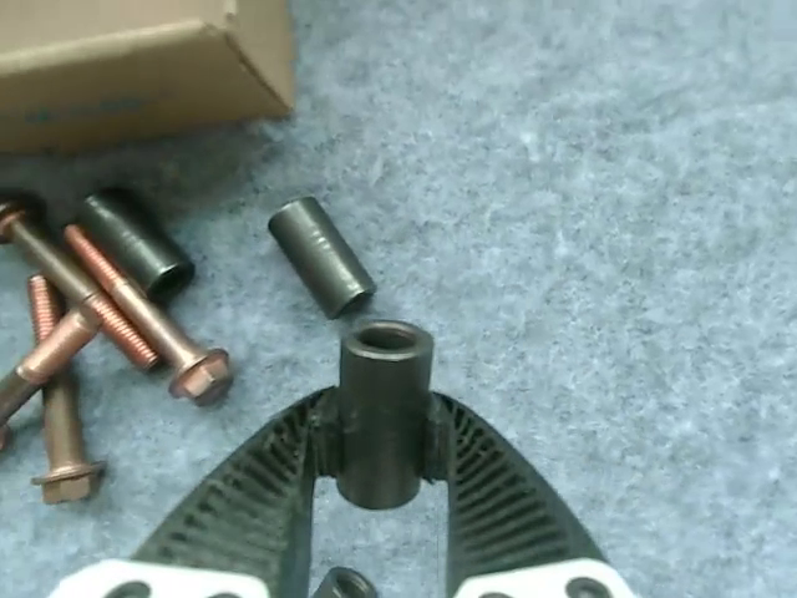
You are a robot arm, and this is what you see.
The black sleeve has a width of 0.7 inches.
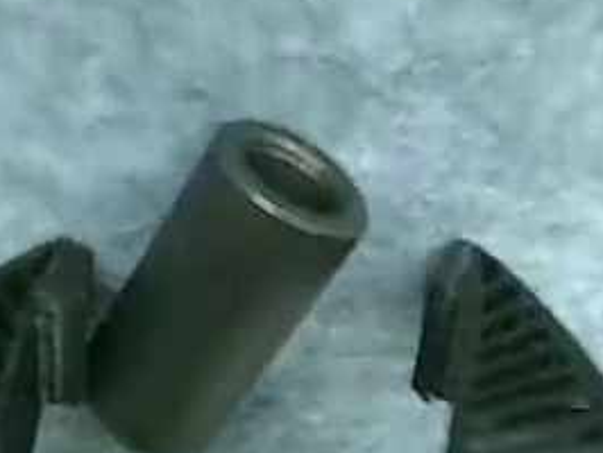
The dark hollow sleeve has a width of 0.7 inches.
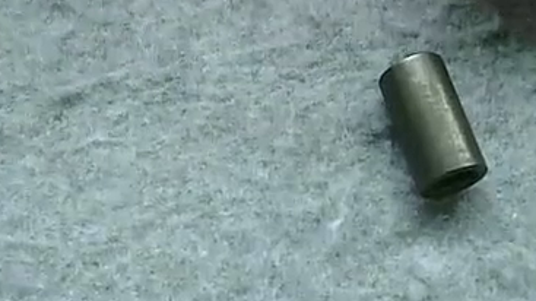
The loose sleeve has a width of 0.7 inches.
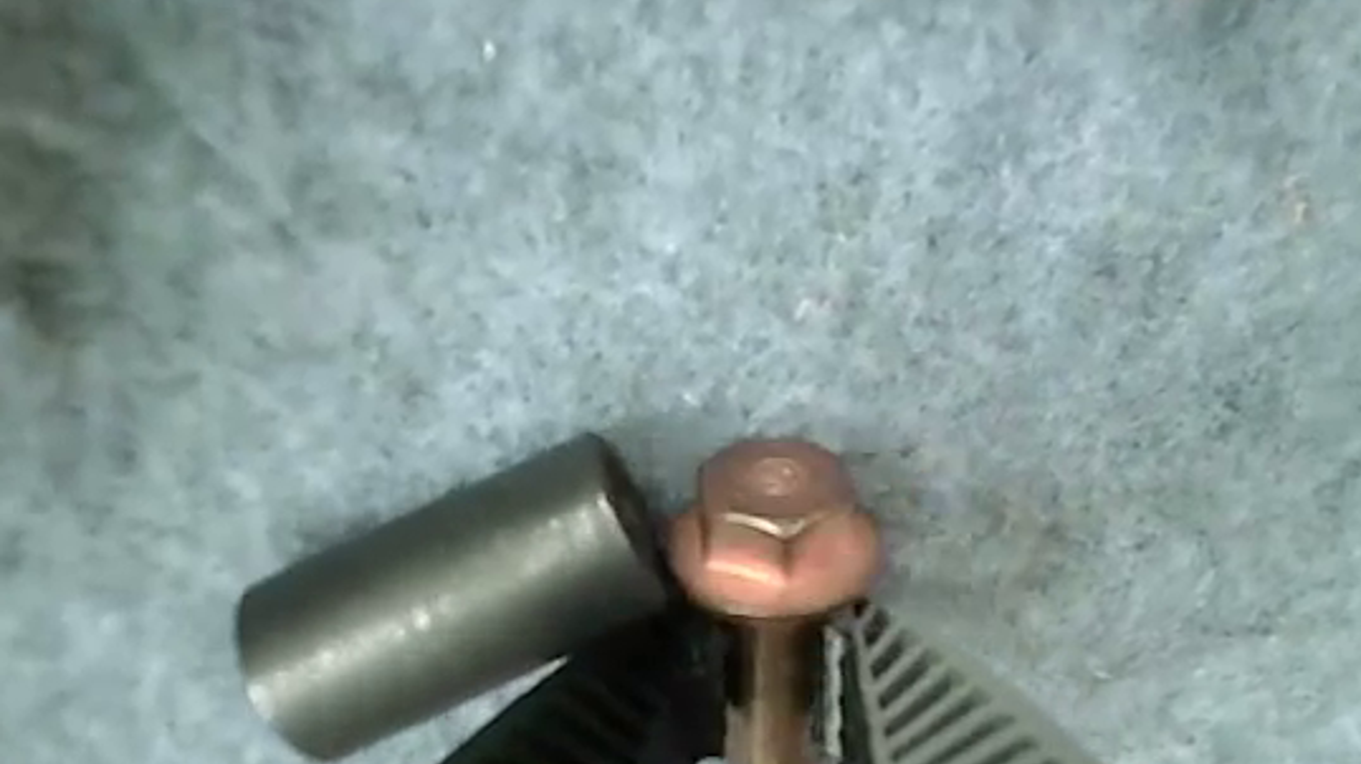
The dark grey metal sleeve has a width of 0.7 inches.
